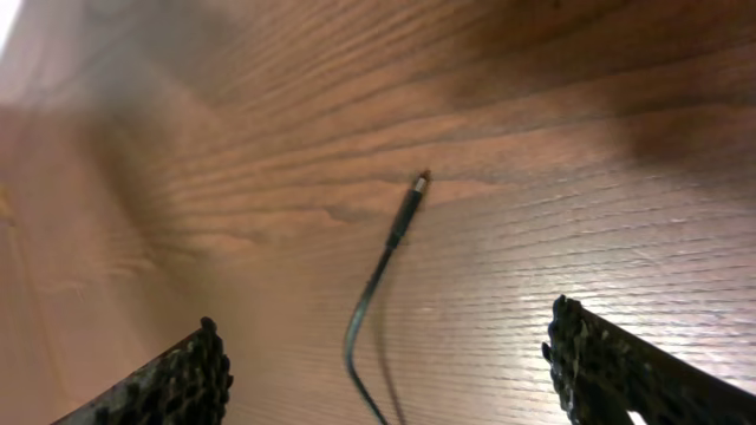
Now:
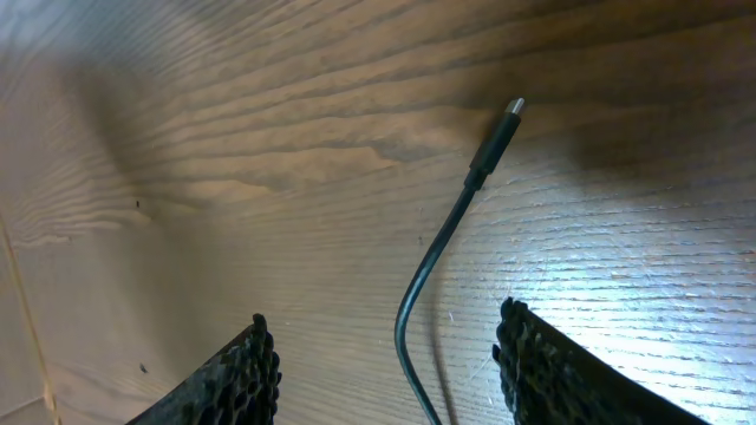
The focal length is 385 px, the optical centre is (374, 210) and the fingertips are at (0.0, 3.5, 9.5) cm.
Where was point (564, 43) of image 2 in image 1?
[449, 137]
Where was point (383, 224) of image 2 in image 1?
[339, 271]
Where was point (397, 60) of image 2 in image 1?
[338, 145]
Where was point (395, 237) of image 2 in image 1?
[348, 281]
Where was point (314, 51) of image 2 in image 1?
[278, 135]
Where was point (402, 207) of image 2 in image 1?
[352, 257]
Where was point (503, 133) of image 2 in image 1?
[409, 206]
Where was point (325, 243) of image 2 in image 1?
[296, 287]
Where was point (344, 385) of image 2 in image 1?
[321, 404]
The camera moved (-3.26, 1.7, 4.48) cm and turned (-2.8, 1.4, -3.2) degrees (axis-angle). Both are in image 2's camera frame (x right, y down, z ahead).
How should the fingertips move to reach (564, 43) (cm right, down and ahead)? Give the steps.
Same point in image 1: (449, 137)
Lens distortion: small
With the camera's turn undone = (449, 137) rotated by (2.8, -1.4, 3.2) degrees = (444, 122)
Shift in x = 444 - 564 = -120 px
Pixels from centre = 444 - 374 = 70 px
Depth = (focal length * move right - pixels from centre * move ahead) / shift = (385 * (-3.26) - 70 * 4.48) / (-120) = (-1255.1 - 313.6) / (-120) = -1568.7 / (-120) = 13.1 cm
Right of the camera = (x - centre x) * depth / focal length = (564 - 374) * 13.1 / 385 = 6.5 cm
Down from the camera = (y - centre y) * depth / focal length = (43 - 210) * 13.1 / 385 = -5.7 cm
Offset = (right, down, depth) - fingertips = (6.5, -5.7, 13.1) - (0.0, 3.5, 9.5) = (6.5, -9.2, 3.6) cm
Would the fingertips close on that exact spot? no
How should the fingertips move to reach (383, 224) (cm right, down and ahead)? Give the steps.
Same point in image 1: (339, 271)
Lens distortion: small
With the camera's turn undone = (339, 271) rotated by (2.8, -1.4, 3.2) degrees = (327, 250)
Shift in x = 327 - 383 = -56 px
Pixels from centre = 327 - 374 = -47 px
Depth = (focal length * move right - pixels from centre * move ahead) / shift = (385 * (-3.26) - (-47) * 4.48) / (-56) = (-1255.1 - (-210.56)) / (-56) = -1044.54 / (-56) = 18.7 cm
Right of the camera = (x - centre x) * depth / focal length = (383 - 374) * 18.7 / 385 = 0.4 cm
Down from the camera = (y - centre y) * depth / focal length = (224 - 210) * 18.7 / 385 = 0.7 cm
Offset = (right, down, depth) - fingertips = (0.4, 0.7, 18.7) - (0.0, 3.5, 9.5) = (0.4, -2.8, 9.2) cm
Would the fingertips close on that exact spot? no
